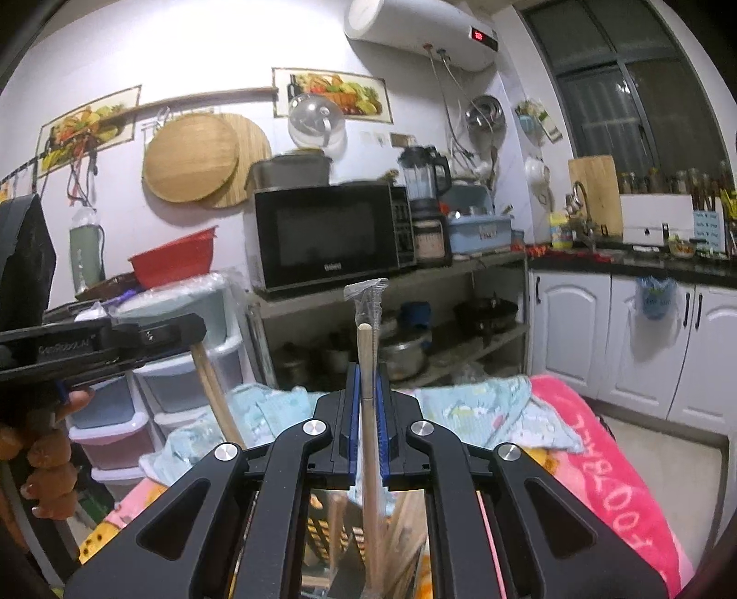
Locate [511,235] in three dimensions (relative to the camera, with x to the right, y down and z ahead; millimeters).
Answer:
(706, -327, 1215)

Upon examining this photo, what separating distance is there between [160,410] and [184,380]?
0.150 meters

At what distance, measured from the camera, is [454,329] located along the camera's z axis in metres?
1.310

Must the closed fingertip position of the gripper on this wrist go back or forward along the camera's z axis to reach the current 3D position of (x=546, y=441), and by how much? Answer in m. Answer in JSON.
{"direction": "forward", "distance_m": 0.208}

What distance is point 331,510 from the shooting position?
0.137 m

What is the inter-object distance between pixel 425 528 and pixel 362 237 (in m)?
0.709

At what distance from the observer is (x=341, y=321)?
1.161 metres

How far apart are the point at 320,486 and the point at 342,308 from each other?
1107mm

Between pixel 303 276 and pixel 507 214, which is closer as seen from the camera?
pixel 303 276

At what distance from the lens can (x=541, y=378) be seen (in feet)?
1.733

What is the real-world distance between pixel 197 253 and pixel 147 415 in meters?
0.510

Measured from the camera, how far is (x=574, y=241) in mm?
1339

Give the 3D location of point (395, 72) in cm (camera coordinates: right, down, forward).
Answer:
(16.3, -125.8, 116.0)

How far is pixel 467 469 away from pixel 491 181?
177.5 cm

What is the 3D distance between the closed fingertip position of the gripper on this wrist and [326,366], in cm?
91.4

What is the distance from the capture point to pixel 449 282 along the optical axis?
56.74 inches

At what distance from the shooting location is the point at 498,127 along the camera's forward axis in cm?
130.5

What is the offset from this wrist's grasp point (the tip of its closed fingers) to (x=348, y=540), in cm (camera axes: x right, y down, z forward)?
(-1.6, 16.5, 4.7)

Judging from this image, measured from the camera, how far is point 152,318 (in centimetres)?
54.9

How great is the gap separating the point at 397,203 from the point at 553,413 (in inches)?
27.24

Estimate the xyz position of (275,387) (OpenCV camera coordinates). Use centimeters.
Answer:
(-23.3, 21.8, 67.9)

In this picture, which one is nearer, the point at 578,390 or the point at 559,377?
the point at 578,390

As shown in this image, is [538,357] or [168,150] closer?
[168,150]

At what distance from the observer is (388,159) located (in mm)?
1207

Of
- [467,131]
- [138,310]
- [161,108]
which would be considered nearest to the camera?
[138,310]

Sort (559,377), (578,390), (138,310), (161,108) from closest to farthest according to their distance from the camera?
(138,310) < (161,108) < (578,390) < (559,377)

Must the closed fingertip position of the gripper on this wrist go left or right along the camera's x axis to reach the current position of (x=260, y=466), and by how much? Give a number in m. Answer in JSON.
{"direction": "left", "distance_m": 0.030}
